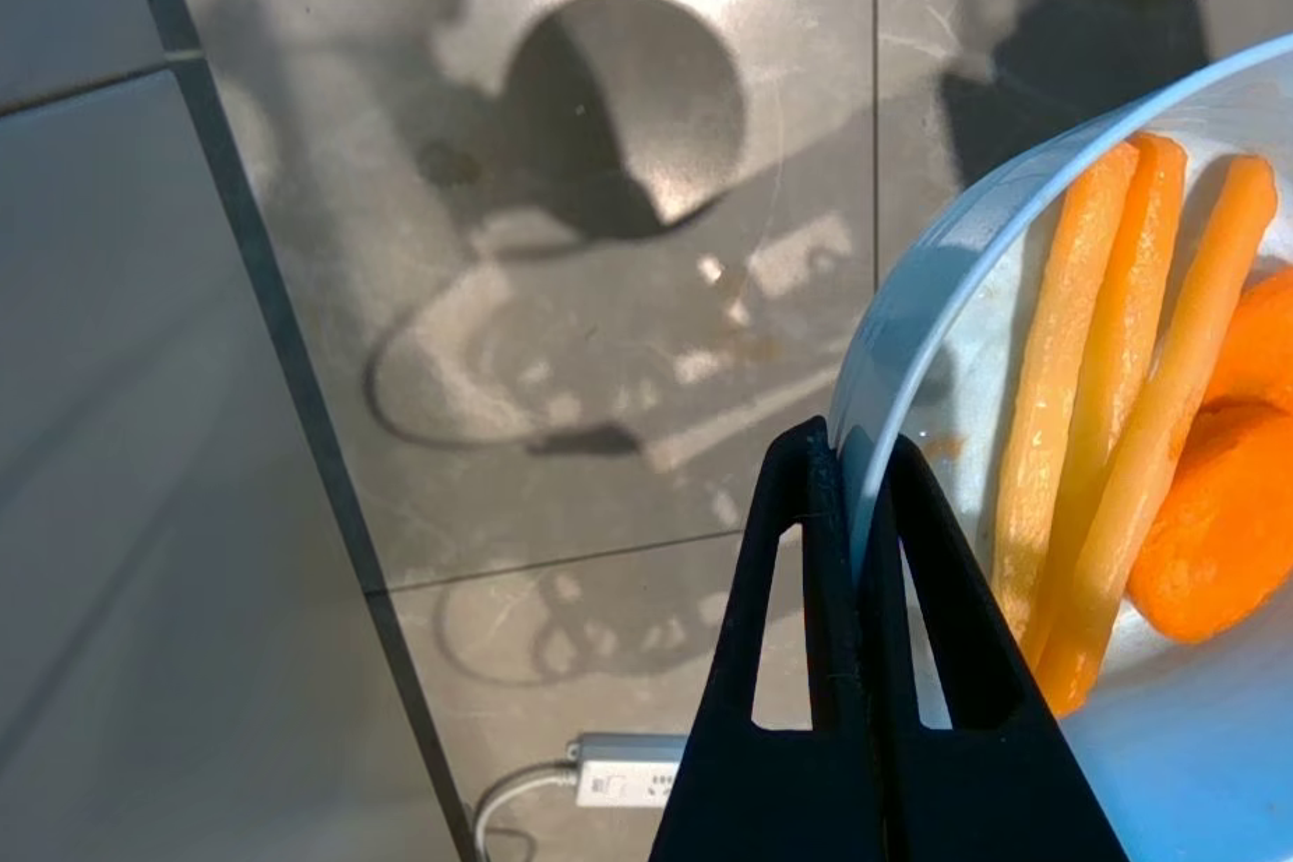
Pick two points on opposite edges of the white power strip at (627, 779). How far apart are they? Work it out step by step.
True size ≈ 6.4 cm
Endpoints: (627, 806), (629, 733)
Size in the image = sqrt((629 - 627)^2 + (806 - 733)^2) = 73 px
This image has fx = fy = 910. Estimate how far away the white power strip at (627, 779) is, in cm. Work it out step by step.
Distance = focal length * true size / size in the image = 910 * 6.4 / 73 = 79.8 cm
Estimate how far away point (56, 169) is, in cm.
29.5
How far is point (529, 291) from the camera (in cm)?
57.5
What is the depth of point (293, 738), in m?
0.413
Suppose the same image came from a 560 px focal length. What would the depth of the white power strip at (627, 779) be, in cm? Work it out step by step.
Distance = focal length * true size / size in the image = 560 * 6.4 / 73 = 49.1 cm
